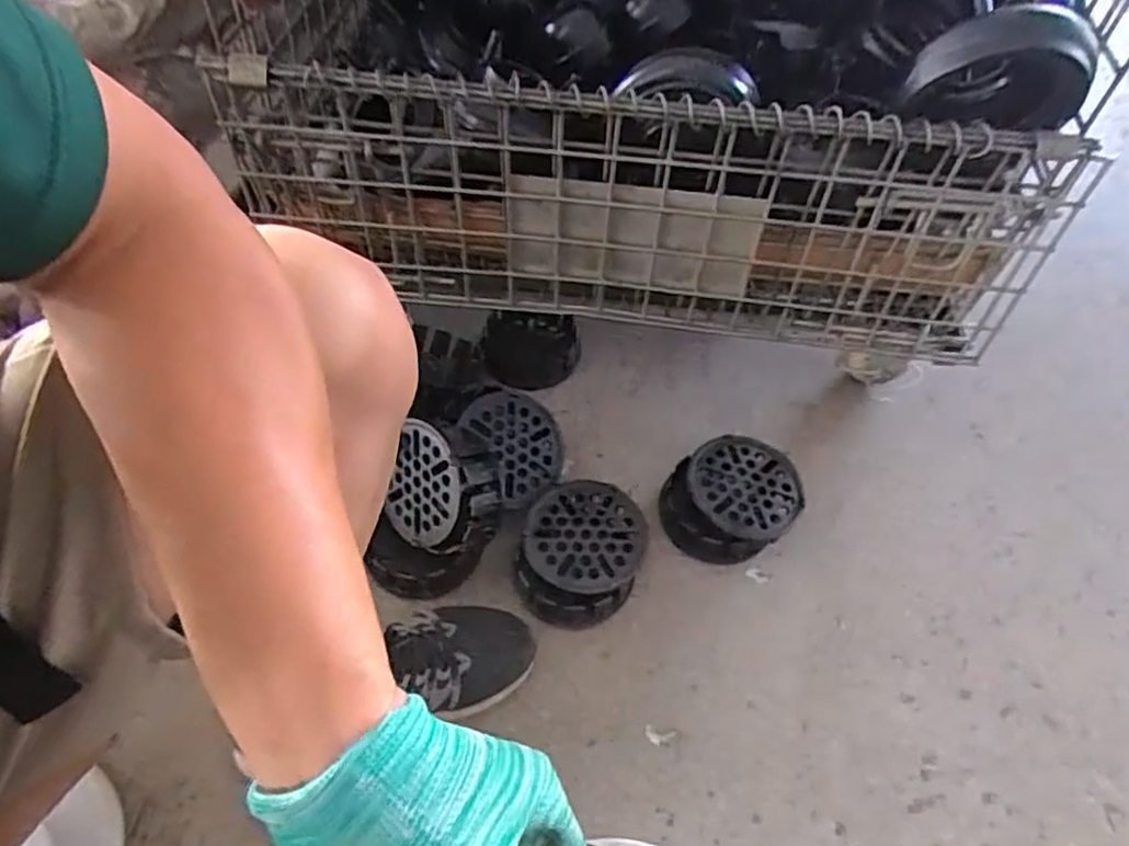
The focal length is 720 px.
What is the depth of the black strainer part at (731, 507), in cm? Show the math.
Edge pixels: (658, 499), (805, 499)
True span ≈ 17.1 cm
Apparent span = 805 - 658 = 147 px
Distance from the camera = focal length * true span / apparent span = 720 * 17.1 / 147 = 83.8 cm
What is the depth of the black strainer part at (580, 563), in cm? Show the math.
Edge pixels: (580, 479), (580, 629)
True span ≈ 16.4 cm
Apparent span = 629 - 479 = 150 px
Distance from the camera = focal length * true span / apparent span = 720 * 16.4 / 150 = 78.7 cm
